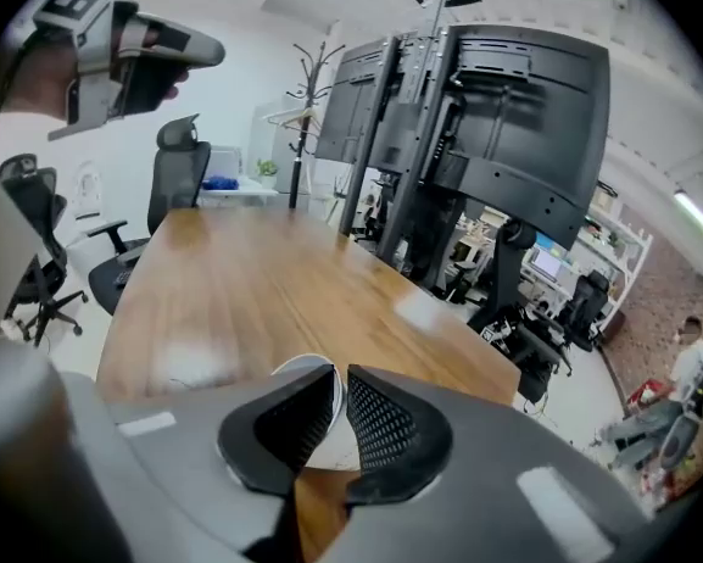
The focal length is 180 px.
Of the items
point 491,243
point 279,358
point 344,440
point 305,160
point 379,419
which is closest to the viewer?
point 379,419

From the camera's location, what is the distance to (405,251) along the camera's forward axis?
3.380ft

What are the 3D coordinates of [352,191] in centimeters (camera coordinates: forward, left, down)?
(58.9, -0.6, -30.5)

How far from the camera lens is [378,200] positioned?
73.97 inches

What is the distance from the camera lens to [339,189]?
2.058 metres

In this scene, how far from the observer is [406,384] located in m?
0.083

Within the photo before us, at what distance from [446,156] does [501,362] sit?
1.760 ft

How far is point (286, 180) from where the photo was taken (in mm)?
1424

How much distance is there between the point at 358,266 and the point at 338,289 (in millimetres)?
131

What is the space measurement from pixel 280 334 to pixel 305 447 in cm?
16.8

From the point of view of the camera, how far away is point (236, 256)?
1.169ft

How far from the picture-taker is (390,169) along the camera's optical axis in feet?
1.839

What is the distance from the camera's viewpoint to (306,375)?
89 mm

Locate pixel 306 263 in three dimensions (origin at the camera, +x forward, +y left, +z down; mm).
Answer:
(404, 101, -40)

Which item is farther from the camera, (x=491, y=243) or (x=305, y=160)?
(x=491, y=243)

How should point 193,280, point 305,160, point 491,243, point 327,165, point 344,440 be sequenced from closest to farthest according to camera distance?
point 344,440
point 193,280
point 305,160
point 491,243
point 327,165

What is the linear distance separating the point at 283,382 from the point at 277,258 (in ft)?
1.153

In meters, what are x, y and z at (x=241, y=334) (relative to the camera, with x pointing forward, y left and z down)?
(0.208, 0.140, 0.068)

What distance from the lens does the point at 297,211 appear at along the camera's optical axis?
0.816 metres

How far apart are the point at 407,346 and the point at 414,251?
2.871ft

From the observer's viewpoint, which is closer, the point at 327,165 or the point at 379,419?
the point at 379,419

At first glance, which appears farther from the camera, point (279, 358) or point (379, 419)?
point (279, 358)

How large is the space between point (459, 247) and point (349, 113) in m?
2.462
